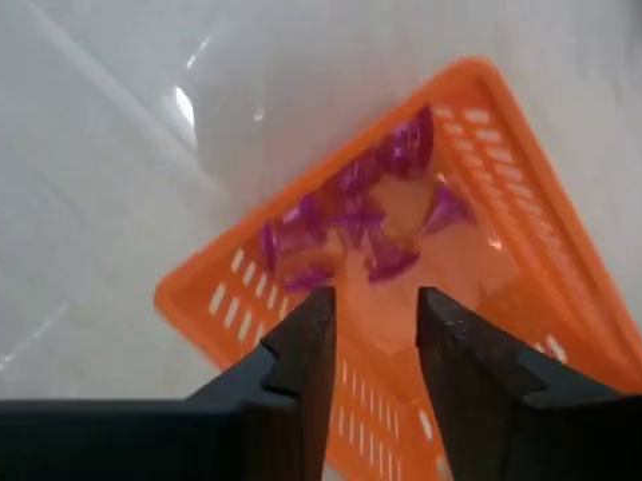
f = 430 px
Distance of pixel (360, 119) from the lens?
~16.2 centimetres
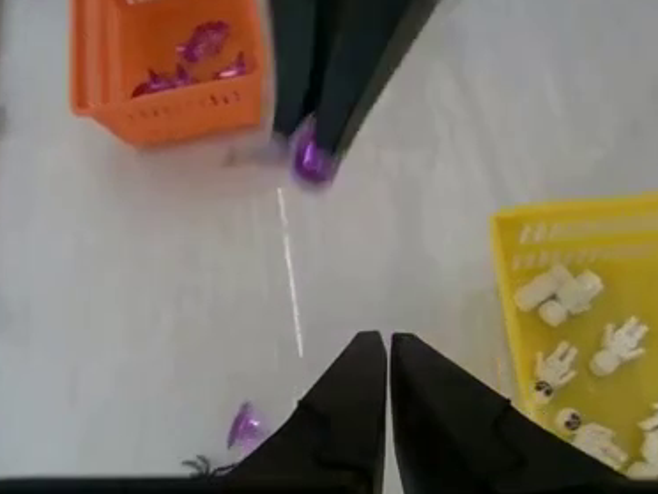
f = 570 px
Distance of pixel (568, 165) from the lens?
~34.0 centimetres
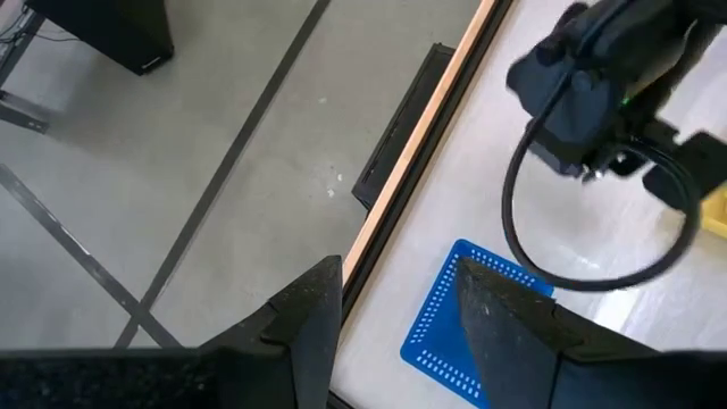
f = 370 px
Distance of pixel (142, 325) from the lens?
~166.5 centimetres
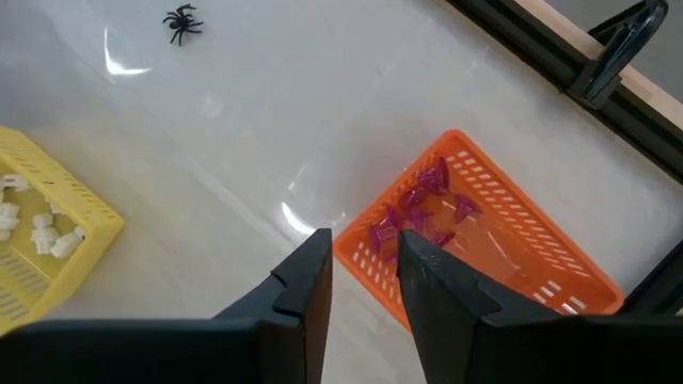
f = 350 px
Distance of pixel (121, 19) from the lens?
~28.8 centimetres
